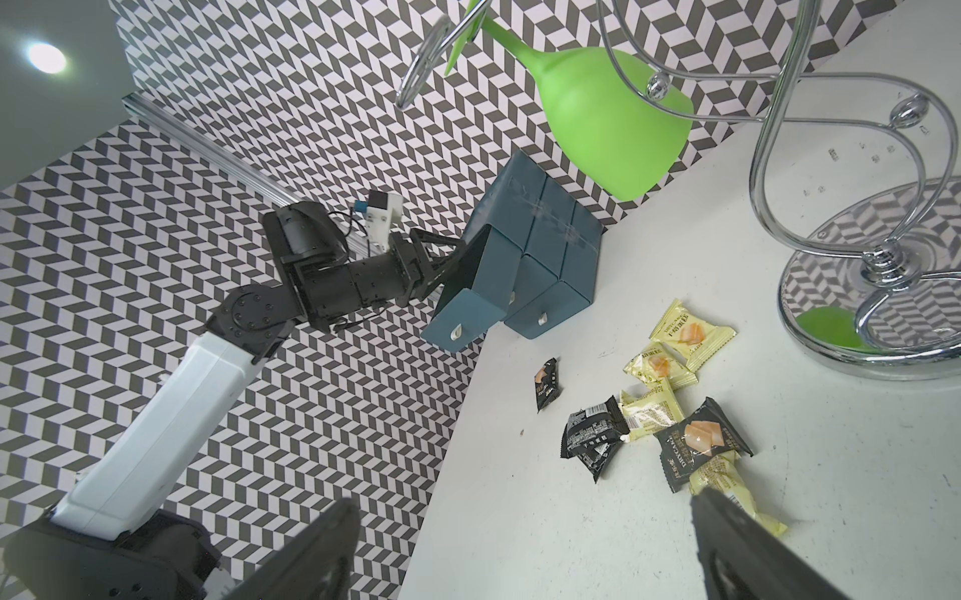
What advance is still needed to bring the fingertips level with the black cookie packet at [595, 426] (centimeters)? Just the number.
22.1
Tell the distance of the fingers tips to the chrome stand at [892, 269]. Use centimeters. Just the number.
29.7
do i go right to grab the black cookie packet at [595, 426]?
Yes.
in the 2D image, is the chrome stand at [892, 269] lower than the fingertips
No.
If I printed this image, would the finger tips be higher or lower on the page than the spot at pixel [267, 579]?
Higher.
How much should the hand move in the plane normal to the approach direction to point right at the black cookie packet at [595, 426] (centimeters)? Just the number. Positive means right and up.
[9.8, -18.5]
